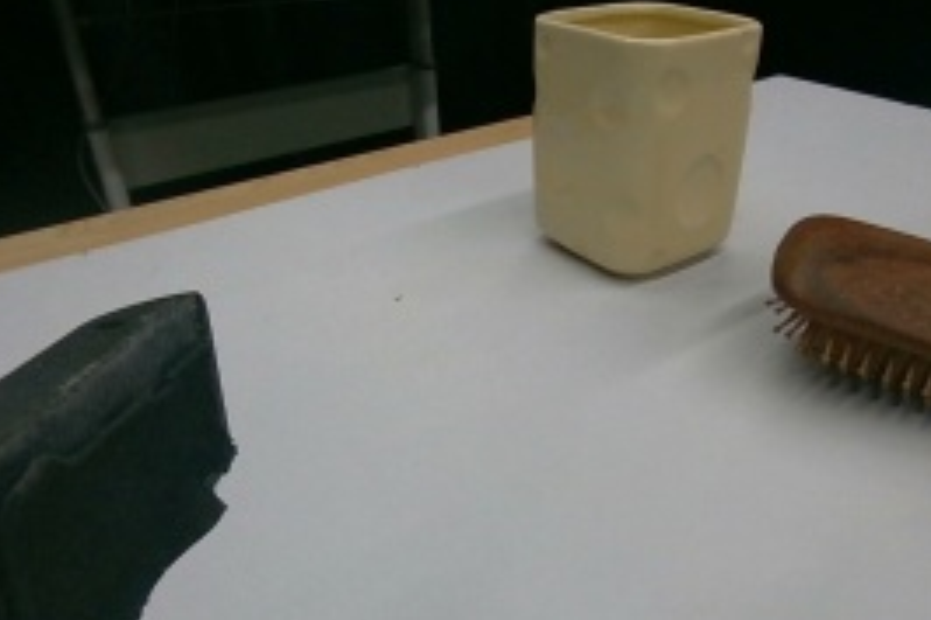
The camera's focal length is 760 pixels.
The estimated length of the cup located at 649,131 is five inches.
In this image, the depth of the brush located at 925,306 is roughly ten inches.
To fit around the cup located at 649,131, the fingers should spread four inches.
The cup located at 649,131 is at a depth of thirteen inches.
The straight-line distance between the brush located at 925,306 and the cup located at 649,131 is five inches.
